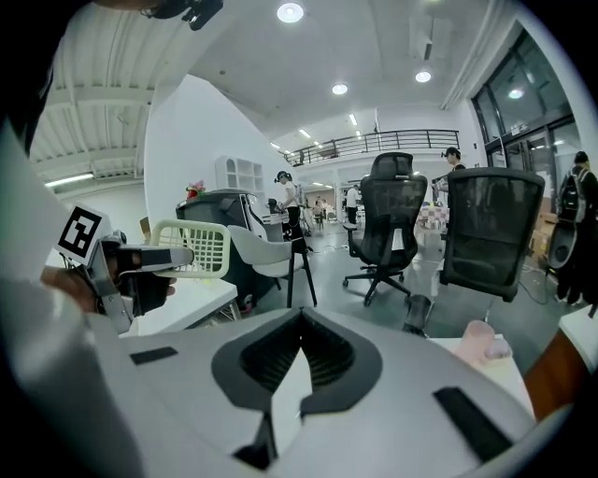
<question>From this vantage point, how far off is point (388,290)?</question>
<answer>About 1.19 m.</answer>
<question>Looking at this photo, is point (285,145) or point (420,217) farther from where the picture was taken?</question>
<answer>Point (285,145) is further.</answer>
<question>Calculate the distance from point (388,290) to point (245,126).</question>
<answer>I'd say 3.89 m.</answer>
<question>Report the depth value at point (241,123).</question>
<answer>Roughly 2.42 m from the viewpoint.</answer>
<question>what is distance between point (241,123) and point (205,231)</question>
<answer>Close to 3.54 m.</answer>
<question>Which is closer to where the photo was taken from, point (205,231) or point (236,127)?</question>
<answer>That's point (205,231).</answer>
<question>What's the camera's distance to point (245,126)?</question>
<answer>Roughly 2.51 m.</answer>
